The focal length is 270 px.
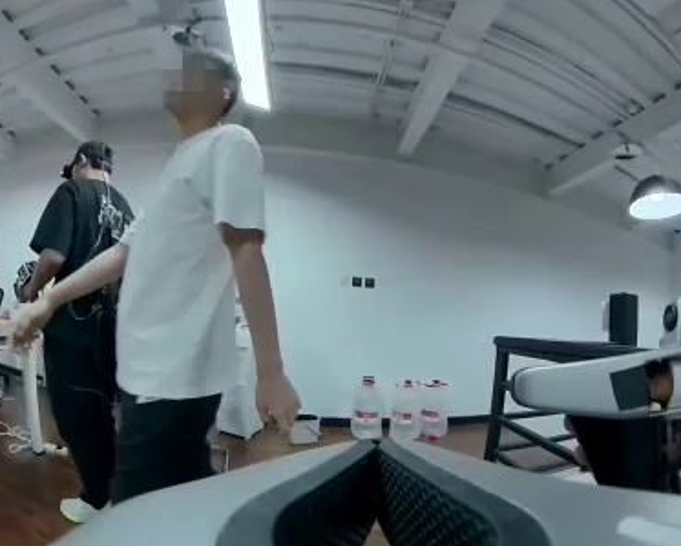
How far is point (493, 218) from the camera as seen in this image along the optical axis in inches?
90.58

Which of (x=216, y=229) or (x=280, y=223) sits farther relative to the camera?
(x=280, y=223)

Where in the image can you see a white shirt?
(194, 289)

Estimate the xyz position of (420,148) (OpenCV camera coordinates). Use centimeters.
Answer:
(69.5, -112.7, 234.5)

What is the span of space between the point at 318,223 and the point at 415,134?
1.048m

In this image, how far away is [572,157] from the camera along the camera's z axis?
2.026 m

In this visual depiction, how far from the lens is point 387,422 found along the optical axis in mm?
1992

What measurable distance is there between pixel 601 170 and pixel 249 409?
3461mm

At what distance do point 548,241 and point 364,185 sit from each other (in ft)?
6.123

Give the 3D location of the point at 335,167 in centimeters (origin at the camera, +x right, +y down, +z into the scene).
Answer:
(-5.3, -88.9, 228.5)

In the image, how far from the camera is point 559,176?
220.5 cm

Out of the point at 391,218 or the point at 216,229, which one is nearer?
the point at 216,229

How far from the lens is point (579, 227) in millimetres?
2323

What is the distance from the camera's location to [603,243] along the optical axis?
232.3 centimetres

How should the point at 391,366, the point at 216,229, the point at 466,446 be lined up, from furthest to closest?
the point at 391,366 → the point at 466,446 → the point at 216,229

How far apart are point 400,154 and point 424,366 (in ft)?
6.000

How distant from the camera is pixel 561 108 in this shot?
5.249ft

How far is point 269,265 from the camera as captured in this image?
2.158 metres
